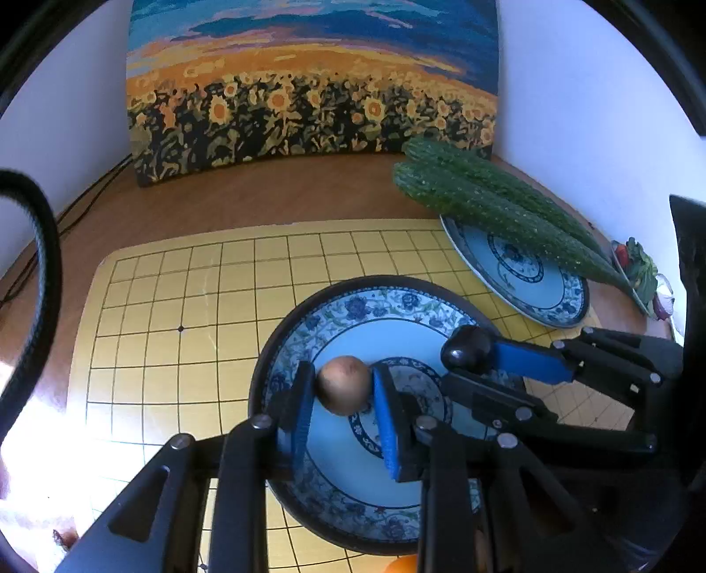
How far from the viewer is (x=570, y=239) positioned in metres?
0.169

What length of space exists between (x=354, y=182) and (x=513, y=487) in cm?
26.0

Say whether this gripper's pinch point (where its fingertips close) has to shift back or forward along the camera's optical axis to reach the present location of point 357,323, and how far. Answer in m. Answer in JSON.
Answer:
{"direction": "forward", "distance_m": 0.019}

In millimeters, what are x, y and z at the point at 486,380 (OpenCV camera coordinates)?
(66, 36, 107)

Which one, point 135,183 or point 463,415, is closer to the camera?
point 463,415

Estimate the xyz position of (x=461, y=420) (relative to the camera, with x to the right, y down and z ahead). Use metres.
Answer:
(0.065, 0.064, 0.125)

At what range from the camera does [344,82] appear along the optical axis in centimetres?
22.4

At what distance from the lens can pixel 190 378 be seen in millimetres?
123

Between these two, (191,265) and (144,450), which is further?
(191,265)

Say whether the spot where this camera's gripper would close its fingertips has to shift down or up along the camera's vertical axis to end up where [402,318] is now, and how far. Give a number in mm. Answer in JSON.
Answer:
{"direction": "up", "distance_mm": 25}

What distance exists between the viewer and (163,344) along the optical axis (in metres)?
0.131

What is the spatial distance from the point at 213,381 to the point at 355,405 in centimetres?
7.4

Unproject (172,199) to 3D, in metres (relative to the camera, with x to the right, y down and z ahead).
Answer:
(-0.160, -0.096, 0.207)

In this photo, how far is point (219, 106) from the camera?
0.199 metres

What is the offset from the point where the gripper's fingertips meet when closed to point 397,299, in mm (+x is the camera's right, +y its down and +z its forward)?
(33, -35, 27)

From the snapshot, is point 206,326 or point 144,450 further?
point 206,326

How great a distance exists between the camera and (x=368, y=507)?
3.76 inches

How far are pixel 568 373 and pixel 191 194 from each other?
1.019 feet

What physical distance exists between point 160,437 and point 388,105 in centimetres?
36.9

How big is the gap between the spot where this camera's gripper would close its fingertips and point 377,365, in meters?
0.022

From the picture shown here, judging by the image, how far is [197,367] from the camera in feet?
0.418

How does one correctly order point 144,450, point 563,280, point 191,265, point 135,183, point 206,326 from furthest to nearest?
point 135,183 > point 563,280 > point 191,265 > point 206,326 > point 144,450

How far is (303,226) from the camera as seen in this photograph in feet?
0.644

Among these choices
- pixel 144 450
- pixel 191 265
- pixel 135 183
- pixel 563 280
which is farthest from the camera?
pixel 135 183

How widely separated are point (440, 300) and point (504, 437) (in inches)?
4.05

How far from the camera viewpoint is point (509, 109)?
1.033 feet

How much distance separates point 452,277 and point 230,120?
257mm
